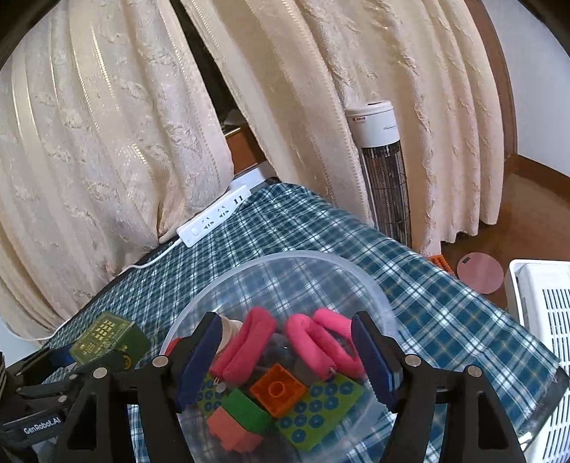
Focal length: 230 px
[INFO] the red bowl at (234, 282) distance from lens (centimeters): No red bowl in view.
[INFO] range to the spot at pixel (115, 201) (centimeters): 40.2
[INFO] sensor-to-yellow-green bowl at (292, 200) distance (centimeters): Not in view.
[INFO] the spot at pixel (231, 192)-the spot at pixel (256, 281) closer to camera: spot at pixel (256, 281)
[INFO] the spot at pixel (425, 405)/the bowl at (305, 255) closer to camera: spot at pixel (425, 405)
[INFO] tower heater position in the image: (383, 171)
